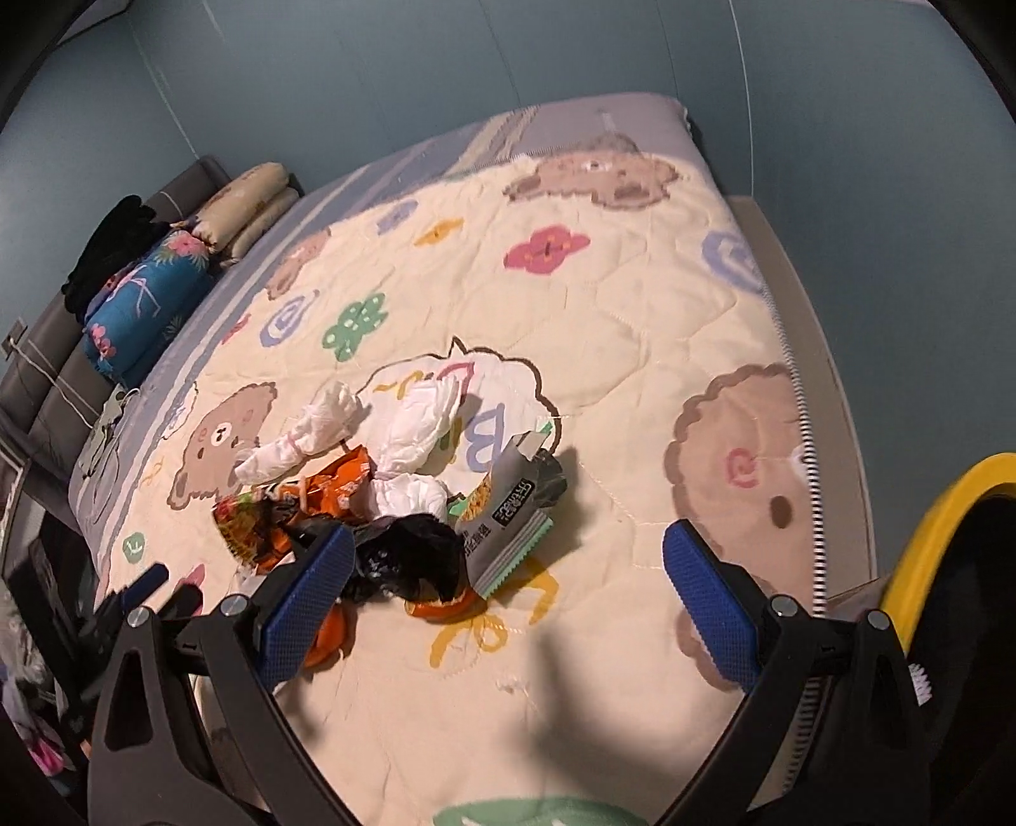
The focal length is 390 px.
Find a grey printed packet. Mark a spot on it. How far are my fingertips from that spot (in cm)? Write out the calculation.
Where the fingertips would meet: at (513, 520), depth ≈ 12.9 cm
Grey printed packet: at (506, 514), depth ≈ 17.7 cm
Ahead = object depth - fingertip depth = 17.7 - 12.9 = 4.8 cm
Right of the fingertips ≈ -0.3 cm
Down from the fingertips ≈ 1.1 cm
Straight-line distance = √(ahead² + right² + down²) = √(4.8² + (-0.3)² + 1.1²) = 4.9 cm
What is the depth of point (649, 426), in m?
0.22
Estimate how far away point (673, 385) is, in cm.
22.9
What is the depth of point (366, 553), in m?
0.19
